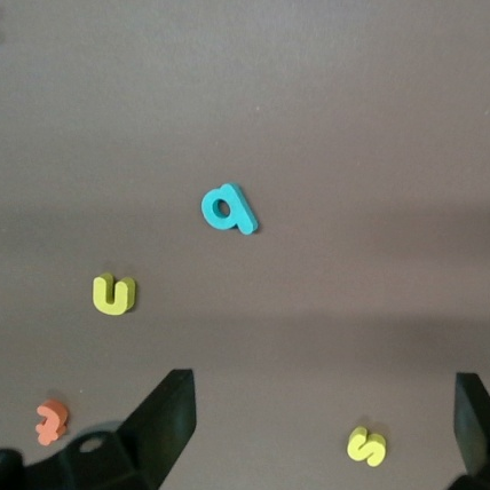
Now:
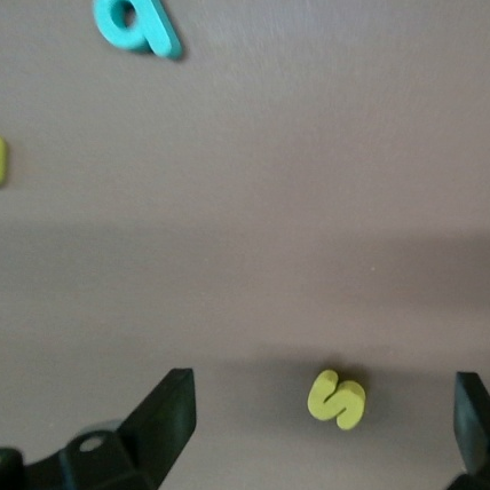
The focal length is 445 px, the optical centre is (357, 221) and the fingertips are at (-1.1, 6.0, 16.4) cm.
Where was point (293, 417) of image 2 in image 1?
[337, 460]
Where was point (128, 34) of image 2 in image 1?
[224, 221]
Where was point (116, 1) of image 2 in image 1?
[217, 202]
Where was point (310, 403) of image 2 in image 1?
[349, 450]
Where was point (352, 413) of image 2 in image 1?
[377, 455]
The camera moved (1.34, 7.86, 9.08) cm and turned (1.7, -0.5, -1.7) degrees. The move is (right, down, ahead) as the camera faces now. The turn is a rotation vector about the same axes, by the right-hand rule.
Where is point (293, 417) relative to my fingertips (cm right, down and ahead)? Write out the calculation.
Same point in image 1: (337, 460)
Lens distortion: small
Without the rotation = (337, 460) rotated by (-1.7, 0.5, 1.7) degrees = (333, 477)
Parallax in y = 477 − 417 = 60 px
Pixels from centre = 477 − 221 = 256 px
Depth = (focal length × move down − pixels from centre × move ahead) ÷ parallax = (445 × 7.86 − 256 × 9.08) ÷ 60 = (3497.7 − 2324.48) ÷ 60 = 1173.22 ÷ 60 = 19.6 cm
Right of the camera = (x − centre x) × depth ÷ focal length = (293 − 357) × 19.6 ÷ 445 = -2.8 cm
Down from the camera = (y − centre y) × depth ÷ focal length = (417 − 221) × 19.6 ÷ 445 = 8.6 cm
Offset = (right, down, depth) − fingertips = (-2.8, 8.6, 19.6) − (-1.1, 6.0, 16.4) = (-1.7, 2.6, 3.2) cm
Between the fingers? no
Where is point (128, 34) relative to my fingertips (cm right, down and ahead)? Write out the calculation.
Same point in image 1: (224, 221)
Lens distortion: small
Without the rotation = (224, 221) rotated by (-1.7, 0.5, 1.7) degrees = (228, 230)
Parallax in y = 230 − 34 = 196 px
Pixels from centre = 230 − 221 = 9 px
Depth = (focal length × move down − pixels from centre × move ahead) ÷ parallax = (445 × 7.86 − 9 × 9.08) ÷ 196 = (3497.7 − 81.72) ÷ 196 = 3415.98 ÷ 196 = 17.4 cm
Right of the camera ≈ -9.1 cm
Down from the camera ≈ -7.4 cm
Offset = (right, down, depth) − fingertips = (-9.1, -7.4, 17.4) − (-1.1, 6.0, 16.4) = (-8.0, -13.4, 1.0) cm
Between the fingers? no
